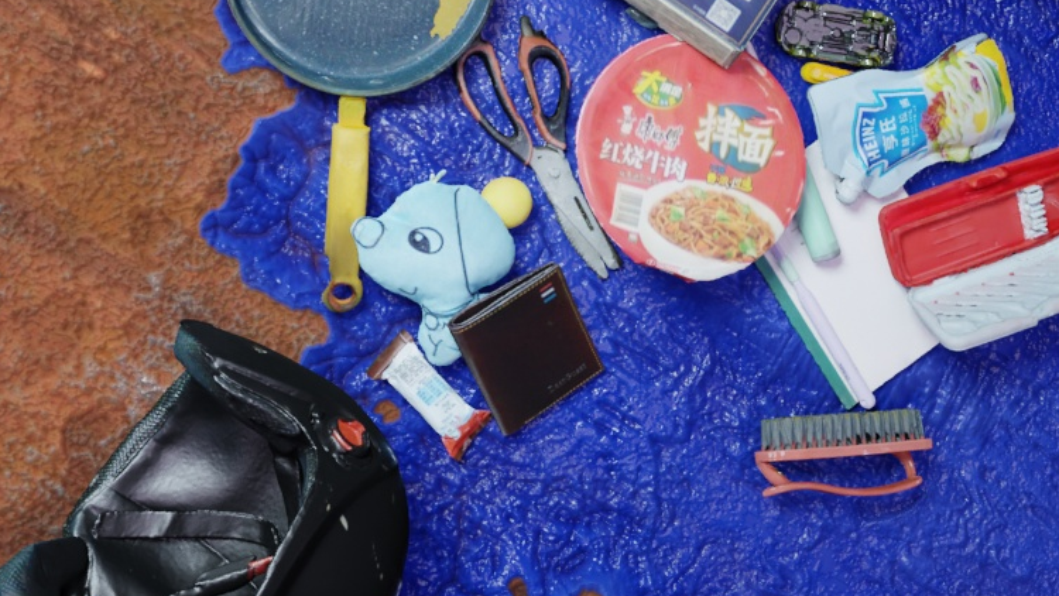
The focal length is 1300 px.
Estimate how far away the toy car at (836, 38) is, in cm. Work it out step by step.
Edge pixels: (775, 25), (897, 44)
Actual size ≈ 10.4 cm
Apparent size = √((897 - 775)² + (44 - 25)²) = 123 px
Depth = focal length × actual size / apparent size = 1300 × 10.4 / 123 = 109.9 cm
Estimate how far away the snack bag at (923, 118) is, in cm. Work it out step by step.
Edge pixels: (816, 146), (1010, 85)
Actual size ≈ 17.3 cm
Apparent size = √((1010 - 816)² + (146 - 85)²) = 203 px
Depth = focal length × actual size / apparent size = 1300 × 17.3 / 203 = 110.8 cm
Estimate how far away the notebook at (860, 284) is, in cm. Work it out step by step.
Edge pixels: (806, 148), (934, 347)
Actual size ≈ 20.3 cm
Apparent size = √((934 - 806)² + (347 - 148)²) = 237 px
Depth = focal length × actual size / apparent size = 1300 × 20.3 / 237 = 111.4 cm
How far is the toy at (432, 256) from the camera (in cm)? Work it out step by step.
Edge pixels: (358, 218), (460, 358)
Actual size ≈ 13.0 cm
Apparent size = √((460 - 358)² + (358 - 218)²) = 173 px
Depth = focal length × actual size / apparent size = 1300 × 13.0 / 173 = 97.7 cm
